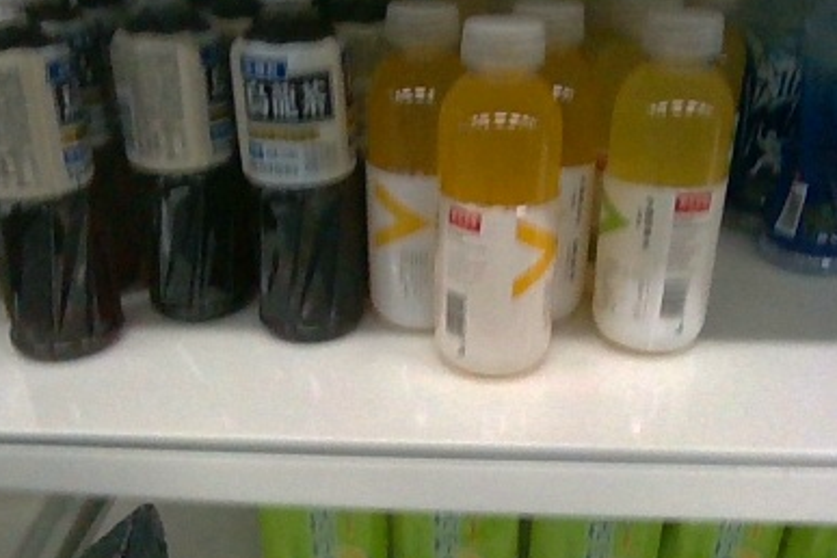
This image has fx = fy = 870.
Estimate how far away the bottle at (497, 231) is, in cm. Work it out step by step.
Actual size ≈ 18.2 cm
Edge pixels: (493, 375), (504, 16)
Size in pixels = √((504 − 493)² + (375 − 16)²) = 359 px
Distance from the camera = focal length × actual size ÷ size in pixels = 870 × 18.2 ÷ 359 = 44.1 cm
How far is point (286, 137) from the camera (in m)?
0.44
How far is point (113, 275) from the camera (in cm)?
49.9
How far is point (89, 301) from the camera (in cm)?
48.3
